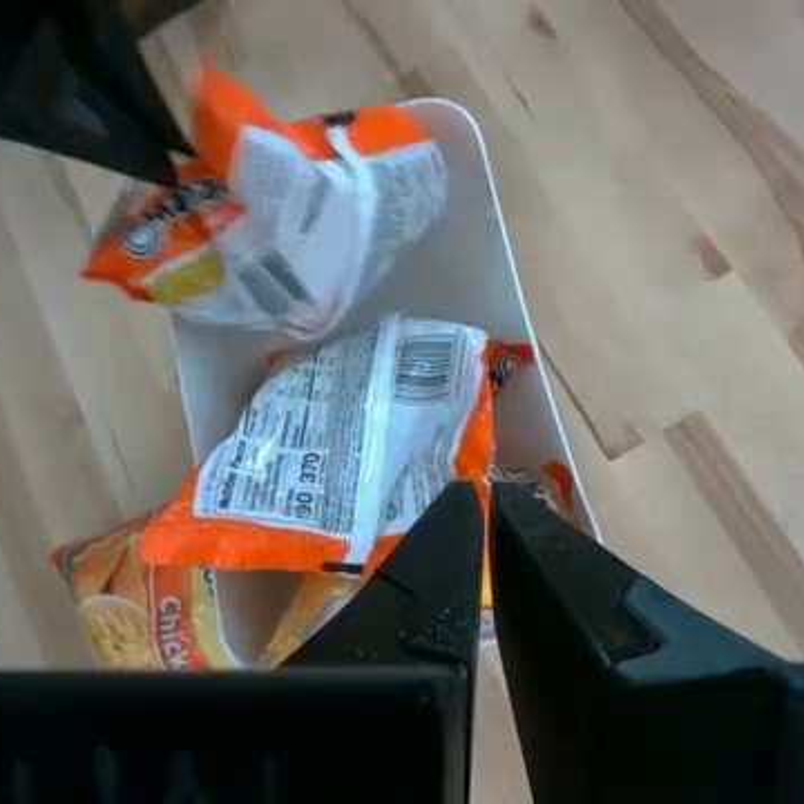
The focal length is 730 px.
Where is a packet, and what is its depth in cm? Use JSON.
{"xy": [255, 246], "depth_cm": 23.7}
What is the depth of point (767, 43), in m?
0.322
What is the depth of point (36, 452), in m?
0.387
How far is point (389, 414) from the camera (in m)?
0.263
